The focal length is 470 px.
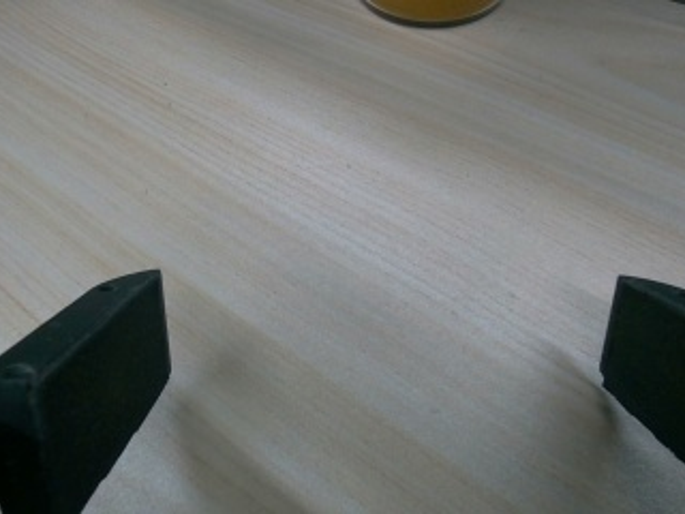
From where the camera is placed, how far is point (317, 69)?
155 millimetres

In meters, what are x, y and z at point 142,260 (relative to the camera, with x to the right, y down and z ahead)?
(-0.052, 0.001, 0.121)

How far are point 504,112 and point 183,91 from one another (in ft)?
0.338

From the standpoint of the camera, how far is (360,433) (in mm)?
97

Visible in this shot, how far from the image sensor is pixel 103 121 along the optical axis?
5.79 inches

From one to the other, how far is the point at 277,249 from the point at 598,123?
10.2 cm

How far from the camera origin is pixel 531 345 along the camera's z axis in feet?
0.346

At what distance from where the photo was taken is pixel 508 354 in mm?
105

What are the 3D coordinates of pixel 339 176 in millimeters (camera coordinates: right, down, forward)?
(-1, -23, 132)

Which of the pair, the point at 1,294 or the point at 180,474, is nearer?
the point at 180,474

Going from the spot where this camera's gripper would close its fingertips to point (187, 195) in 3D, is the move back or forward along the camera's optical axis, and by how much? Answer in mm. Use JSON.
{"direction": "forward", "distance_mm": 19}

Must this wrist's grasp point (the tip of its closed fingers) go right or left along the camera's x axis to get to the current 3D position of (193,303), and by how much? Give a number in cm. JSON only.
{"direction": "left", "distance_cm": 4.5}

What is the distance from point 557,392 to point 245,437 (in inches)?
2.66

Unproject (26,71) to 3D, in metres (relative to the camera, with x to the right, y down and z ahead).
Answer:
(-0.110, -0.065, 0.161)

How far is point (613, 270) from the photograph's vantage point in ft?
0.374

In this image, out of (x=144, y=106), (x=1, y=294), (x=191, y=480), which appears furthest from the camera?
(x=144, y=106)

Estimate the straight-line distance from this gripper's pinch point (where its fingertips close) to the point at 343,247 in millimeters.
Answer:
15

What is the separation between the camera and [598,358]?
0.339 ft

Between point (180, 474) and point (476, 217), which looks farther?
point (476, 217)

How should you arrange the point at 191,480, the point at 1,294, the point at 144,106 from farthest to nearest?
the point at 144,106
the point at 1,294
the point at 191,480

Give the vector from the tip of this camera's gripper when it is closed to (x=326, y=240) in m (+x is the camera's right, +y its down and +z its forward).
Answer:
(-0.013, -0.011, 0.009)

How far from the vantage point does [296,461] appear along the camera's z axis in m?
0.095

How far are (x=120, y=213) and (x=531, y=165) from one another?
0.116 m

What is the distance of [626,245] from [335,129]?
86mm

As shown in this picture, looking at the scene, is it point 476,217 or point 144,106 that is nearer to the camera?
point 476,217

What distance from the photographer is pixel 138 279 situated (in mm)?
77
